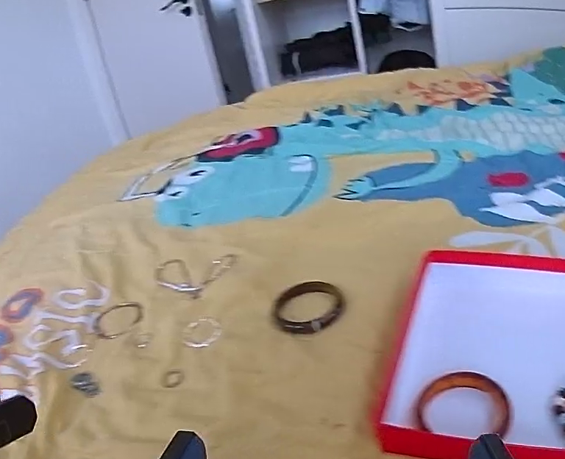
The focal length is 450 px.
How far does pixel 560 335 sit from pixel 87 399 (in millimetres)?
467

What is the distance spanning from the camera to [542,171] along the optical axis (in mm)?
592

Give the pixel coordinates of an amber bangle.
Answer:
(463, 401)

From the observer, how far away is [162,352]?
463 mm

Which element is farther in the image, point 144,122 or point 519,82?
point 144,122

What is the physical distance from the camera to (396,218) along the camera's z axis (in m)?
0.569

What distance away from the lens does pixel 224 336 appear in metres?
0.459

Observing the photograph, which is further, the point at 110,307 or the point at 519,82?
the point at 519,82

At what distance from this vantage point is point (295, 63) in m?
1.831

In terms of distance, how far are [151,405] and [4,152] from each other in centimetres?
194.3

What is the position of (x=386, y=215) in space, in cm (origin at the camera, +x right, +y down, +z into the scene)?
(13.4, -1.9, 57.9)

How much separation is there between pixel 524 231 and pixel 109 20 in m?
2.413

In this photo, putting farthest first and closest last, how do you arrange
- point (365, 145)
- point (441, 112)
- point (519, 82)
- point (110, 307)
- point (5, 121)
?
point (5, 121) > point (519, 82) > point (441, 112) > point (365, 145) > point (110, 307)

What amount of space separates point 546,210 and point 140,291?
1.749 feet

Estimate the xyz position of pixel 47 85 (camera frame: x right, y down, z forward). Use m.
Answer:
(-1.249, -0.815, 2.113)

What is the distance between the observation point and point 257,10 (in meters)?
1.648

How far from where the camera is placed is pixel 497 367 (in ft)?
1.089

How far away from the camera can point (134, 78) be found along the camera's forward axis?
2303mm
